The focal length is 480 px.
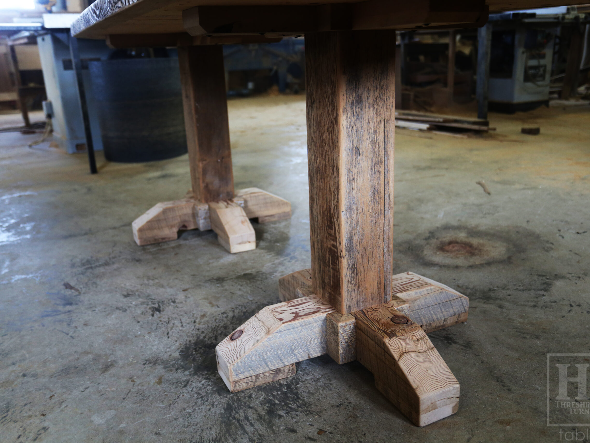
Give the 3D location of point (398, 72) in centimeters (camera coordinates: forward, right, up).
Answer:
(764, 165, 237)

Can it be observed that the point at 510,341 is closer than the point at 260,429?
No

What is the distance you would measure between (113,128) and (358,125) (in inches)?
162

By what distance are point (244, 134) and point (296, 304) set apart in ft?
17.1

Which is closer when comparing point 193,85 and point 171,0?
point 171,0

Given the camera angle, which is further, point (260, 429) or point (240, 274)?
point (240, 274)

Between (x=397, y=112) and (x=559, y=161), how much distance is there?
2.97 m

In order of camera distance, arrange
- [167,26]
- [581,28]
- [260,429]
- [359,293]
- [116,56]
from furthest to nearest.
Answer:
[581,28]
[116,56]
[167,26]
[359,293]
[260,429]

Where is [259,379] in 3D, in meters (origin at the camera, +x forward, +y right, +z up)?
(1.54, -0.11, -0.50)

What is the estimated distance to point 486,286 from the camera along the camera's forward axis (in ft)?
6.90

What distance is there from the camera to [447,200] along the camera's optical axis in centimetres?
330

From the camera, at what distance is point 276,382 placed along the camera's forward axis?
1561 mm

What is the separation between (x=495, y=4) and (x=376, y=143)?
0.58m

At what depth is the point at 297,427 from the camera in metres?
1.35

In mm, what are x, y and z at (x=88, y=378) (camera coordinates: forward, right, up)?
(1623, -687, -523)

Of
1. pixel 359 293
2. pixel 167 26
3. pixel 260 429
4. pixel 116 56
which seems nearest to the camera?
pixel 260 429

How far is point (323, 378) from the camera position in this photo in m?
1.56

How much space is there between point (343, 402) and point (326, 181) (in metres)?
0.68

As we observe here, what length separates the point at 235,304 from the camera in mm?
2085

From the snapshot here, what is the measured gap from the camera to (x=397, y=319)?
153cm

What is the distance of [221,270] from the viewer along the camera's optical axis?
2.44 metres

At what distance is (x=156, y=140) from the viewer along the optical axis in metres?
5.06

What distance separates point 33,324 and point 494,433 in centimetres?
176
